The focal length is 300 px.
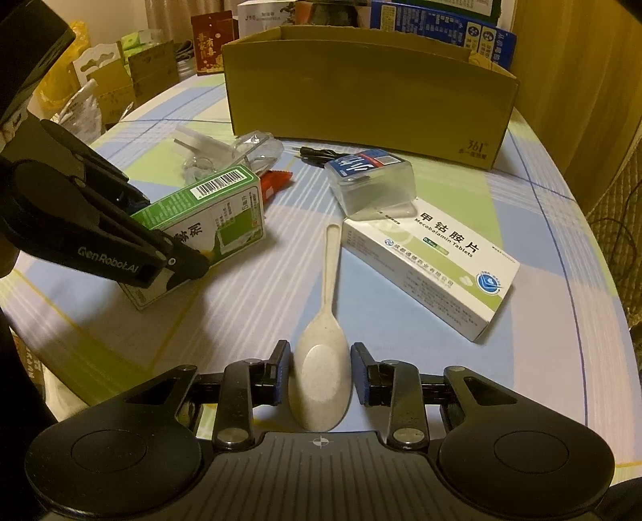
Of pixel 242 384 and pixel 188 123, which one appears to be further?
pixel 188 123

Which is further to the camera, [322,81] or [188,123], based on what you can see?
[188,123]

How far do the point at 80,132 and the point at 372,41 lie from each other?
3.571 feet

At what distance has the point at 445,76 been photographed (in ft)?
0.767

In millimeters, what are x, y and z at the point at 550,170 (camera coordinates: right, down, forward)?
(357, -158, 336)

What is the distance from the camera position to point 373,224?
20.4cm

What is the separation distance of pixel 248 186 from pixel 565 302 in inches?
10.39

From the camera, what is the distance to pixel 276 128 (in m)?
0.322

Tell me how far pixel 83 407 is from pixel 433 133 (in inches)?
15.79

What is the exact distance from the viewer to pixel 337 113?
29.4cm

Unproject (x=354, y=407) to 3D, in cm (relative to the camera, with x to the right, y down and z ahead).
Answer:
(1.8, 6.3, 13.2)

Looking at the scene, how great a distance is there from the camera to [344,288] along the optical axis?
198 mm

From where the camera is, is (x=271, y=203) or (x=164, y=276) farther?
(x=271, y=203)

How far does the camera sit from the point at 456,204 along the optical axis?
0.858ft

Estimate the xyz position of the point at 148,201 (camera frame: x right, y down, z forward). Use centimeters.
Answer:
(-11.3, -4.8, 17.5)

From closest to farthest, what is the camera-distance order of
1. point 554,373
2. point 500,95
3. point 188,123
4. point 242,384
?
point 242,384
point 554,373
point 500,95
point 188,123

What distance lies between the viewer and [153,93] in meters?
0.950

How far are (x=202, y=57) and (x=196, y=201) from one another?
602mm

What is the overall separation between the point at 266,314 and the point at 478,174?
0.952ft

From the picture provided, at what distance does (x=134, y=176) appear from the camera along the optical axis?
29.4 cm

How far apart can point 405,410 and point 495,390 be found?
0.029 meters

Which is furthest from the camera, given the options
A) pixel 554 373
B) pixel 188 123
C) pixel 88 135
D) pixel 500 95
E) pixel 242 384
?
pixel 88 135

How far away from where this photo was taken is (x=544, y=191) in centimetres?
29.6
